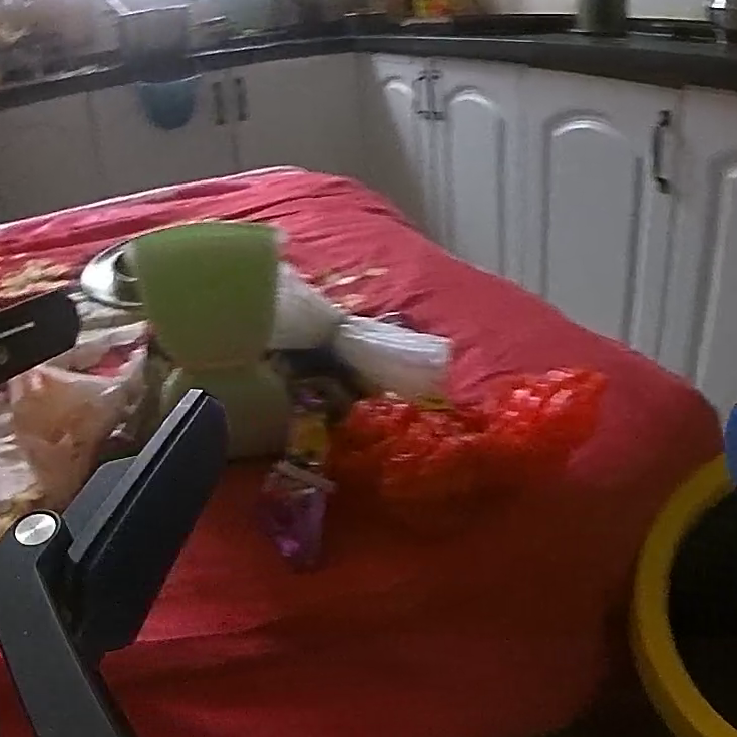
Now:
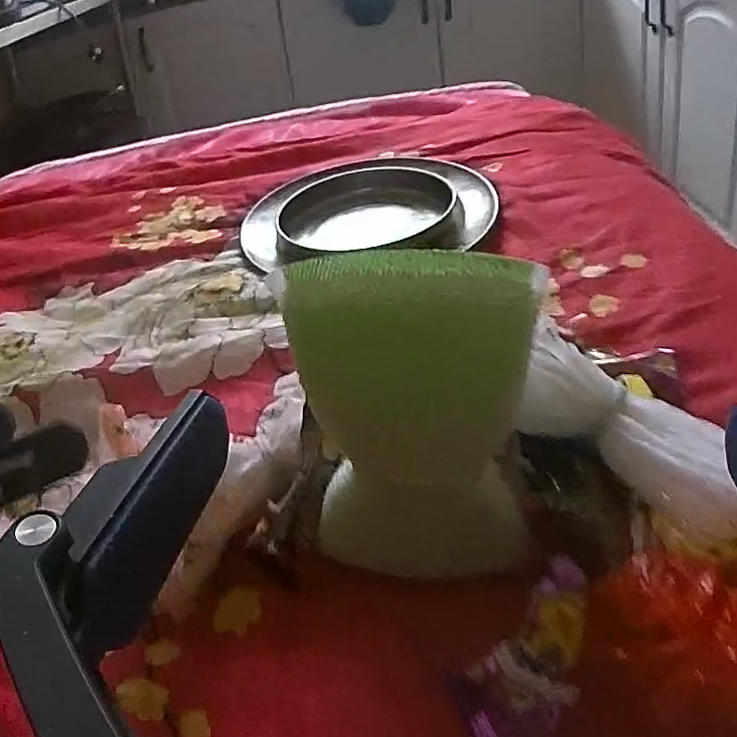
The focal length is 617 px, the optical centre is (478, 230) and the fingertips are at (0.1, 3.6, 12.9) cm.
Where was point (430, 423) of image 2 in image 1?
[221, 321]
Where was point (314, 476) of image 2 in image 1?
[155, 387]
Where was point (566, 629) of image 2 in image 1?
[316, 436]
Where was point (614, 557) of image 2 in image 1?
[347, 408]
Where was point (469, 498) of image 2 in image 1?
[252, 375]
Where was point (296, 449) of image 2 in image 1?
[142, 376]
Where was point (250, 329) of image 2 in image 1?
[98, 336]
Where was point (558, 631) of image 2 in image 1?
[312, 438]
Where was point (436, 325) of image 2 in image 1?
[220, 258]
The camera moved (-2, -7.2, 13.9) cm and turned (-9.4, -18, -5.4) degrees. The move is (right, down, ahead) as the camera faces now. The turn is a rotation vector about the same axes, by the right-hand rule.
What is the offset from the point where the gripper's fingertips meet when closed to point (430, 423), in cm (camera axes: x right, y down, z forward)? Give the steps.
Match in image 1: (221, 321)
Lens distortion: noticeable, but triangulation still works here
Corrected for the turn = (221, 321) rotated by (9.4, 18, 5.4) degrees = (427, 202)
Shift in y = 202 − 423 = -221 px
Pixels from centre = 202 − 230 = -28 px
Depth = (focal length × move down − pixels from centre × move ahead) ÷ shift = (617 × (-7.2) − (-28) × 13.9) ÷ (-221) = (-4442.4 − (-389.2)) ÷ (-221) = -4053.2 ÷ (-221) = 18.3 cm
Right of the camera ≈ -1.5 cm
Down from the camera ≈ 6.0 cm
Offset = (right, down, depth) − fingertips = (-1.5, 6.0, 18.3) − (0.1, 3.6, 12.9) = (-1.6, 2.4, 5.4) cm
Between the fingers? no
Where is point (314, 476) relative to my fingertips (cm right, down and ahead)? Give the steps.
Match in image 1: (155, 387)
Lens distortion: noticeable, but triangulation still works here
Corrected for the turn = (155, 387) rotated by (9.4, 18, 5.4) degrees = (371, 253)
Shift in y = 253 − 476 = -223 px
Pixels from centre = 253 − 230 = 23 px
Depth = (focal length × move down − pixels from centre × move ahead) ÷ shift = (617 × (-7.2) − 23 × 13.9) ÷ (-223) = (-4442.4 − 319.7) ÷ (-223) = -4762.1 ÷ (-223) = 21.4 cm
Right of the camera ≈ -6.2 cm
Down from the camera ≈ 9.3 cm
Offset = (right, down, depth) − fingertips = (-6.2, 9.3, 21.4) − (0.1, 3.6, 12.9) = (-6.3, 5.7, 8.5) cm
Between the fingers? no
